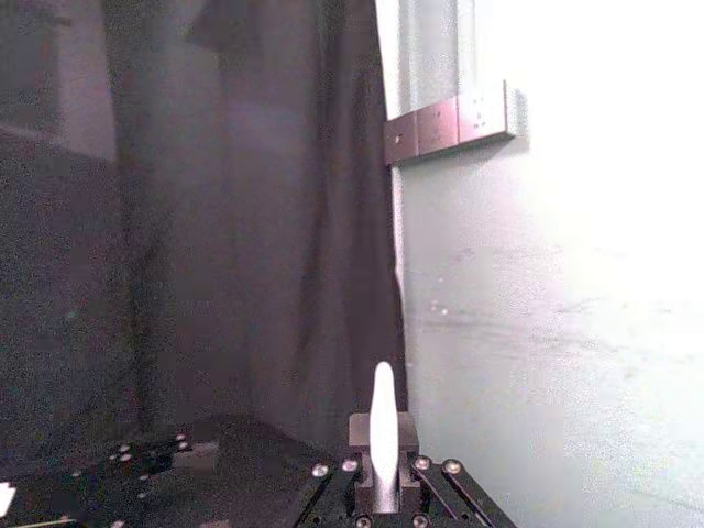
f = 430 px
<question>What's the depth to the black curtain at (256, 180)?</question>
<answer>~30.6in.</answer>
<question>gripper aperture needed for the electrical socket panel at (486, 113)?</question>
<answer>~3.3in.</answer>
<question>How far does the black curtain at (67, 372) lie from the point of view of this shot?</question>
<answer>~24.8in.</answer>
